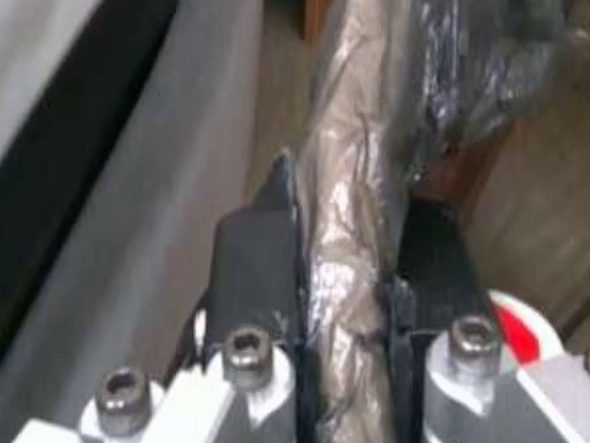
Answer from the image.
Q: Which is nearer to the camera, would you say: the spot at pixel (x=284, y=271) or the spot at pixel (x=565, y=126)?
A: spot at pixel (x=284, y=271)
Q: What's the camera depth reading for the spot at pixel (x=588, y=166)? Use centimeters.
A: 22.8
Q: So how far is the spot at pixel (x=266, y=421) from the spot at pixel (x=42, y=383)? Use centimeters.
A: 20.6
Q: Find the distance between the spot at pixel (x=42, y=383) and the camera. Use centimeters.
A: 27.2
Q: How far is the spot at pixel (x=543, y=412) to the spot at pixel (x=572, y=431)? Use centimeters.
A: 0.4
